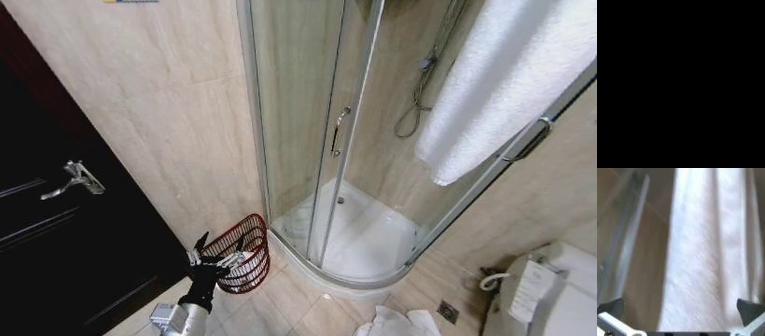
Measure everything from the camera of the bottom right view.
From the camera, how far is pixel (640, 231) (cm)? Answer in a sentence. From the viewpoint of this photo, pixel (640, 231) is 133.7 cm away.
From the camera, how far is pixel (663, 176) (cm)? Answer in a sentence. From the viewpoint of this photo, pixel (663, 176) is 128.9 cm away.
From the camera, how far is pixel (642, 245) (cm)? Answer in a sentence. From the viewpoint of this photo, pixel (642, 245) is 131.9 cm away.
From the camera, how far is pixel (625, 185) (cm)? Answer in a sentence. From the viewpoint of this photo, pixel (625, 185) is 90.3 cm away.
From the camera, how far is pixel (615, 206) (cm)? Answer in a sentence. From the viewpoint of this photo, pixel (615, 206) is 100.0 cm away.
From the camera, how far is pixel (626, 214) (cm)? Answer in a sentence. From the viewpoint of this photo, pixel (626, 214) is 75.2 cm away.
